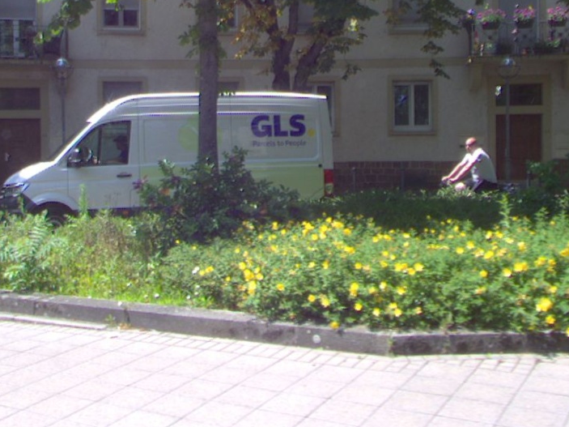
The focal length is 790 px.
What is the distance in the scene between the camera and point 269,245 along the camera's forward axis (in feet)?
22.2

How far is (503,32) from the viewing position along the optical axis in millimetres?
24968

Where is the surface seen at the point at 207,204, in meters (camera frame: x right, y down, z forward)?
(-0.80, -0.09, 8.15)

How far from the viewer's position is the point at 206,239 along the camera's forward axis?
314 inches

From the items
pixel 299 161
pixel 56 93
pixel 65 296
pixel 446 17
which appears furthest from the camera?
pixel 446 17

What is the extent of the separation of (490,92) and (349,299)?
2046 centimetres

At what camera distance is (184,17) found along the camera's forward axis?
24.1 meters

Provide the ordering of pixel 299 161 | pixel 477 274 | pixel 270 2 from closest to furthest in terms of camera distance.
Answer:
1. pixel 477 274
2. pixel 299 161
3. pixel 270 2

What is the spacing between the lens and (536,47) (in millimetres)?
24377

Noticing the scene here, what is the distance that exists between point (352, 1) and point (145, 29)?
1512 cm

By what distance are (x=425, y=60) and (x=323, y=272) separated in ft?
66.0

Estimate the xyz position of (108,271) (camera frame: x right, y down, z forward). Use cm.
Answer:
(-173, 55, 770)

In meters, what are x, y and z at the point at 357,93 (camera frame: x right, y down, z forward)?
(2.22, -3.60, 24.99)

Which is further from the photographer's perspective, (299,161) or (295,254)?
(299,161)

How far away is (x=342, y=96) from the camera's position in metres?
25.0

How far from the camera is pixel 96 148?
13.0 m

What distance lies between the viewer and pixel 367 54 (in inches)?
981

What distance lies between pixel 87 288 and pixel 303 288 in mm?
2443

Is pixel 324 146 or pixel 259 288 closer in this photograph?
pixel 259 288

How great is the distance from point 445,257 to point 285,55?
1599cm

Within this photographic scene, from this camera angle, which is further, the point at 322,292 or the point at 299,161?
the point at 299,161

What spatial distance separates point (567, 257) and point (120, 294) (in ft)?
12.0

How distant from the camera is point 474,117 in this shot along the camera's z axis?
2505 centimetres
